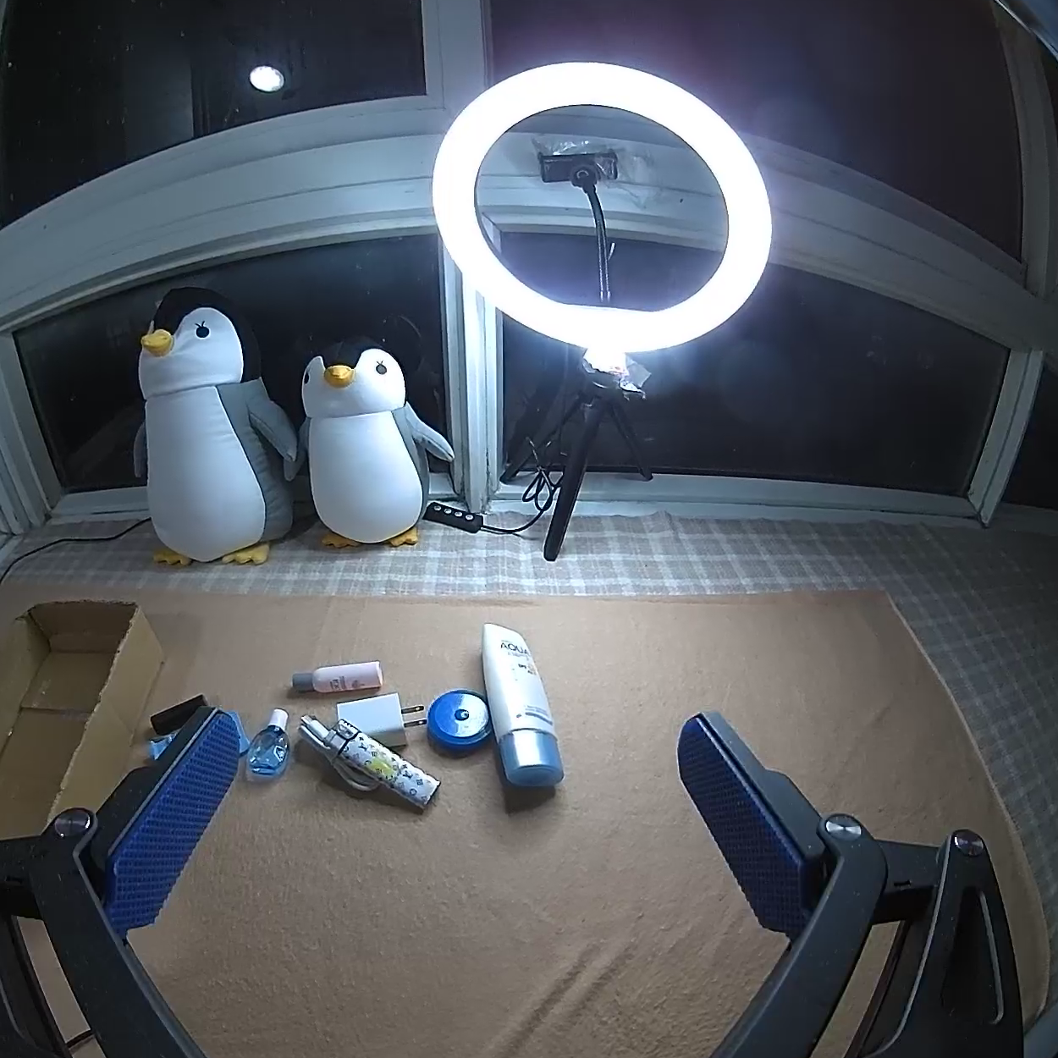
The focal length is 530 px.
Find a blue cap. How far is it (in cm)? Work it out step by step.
Position in the image: (460, 716)
Opposite edges: (427, 726), (489, 716)
Span in the image = sqrt((489 - 427)^2 + (726 - 716)^2) = 63 px
Real span: about 4.5 cm
Depth = focal length * real span / span in the image = 530 * 4.5 / 63 = 37.9 cm
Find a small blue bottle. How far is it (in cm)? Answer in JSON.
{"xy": [267, 755], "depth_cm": 34.5}
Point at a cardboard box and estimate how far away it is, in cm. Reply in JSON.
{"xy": [41, 735], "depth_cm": 34.6}
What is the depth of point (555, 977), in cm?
22.5
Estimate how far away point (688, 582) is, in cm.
49.3
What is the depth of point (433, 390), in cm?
57.7
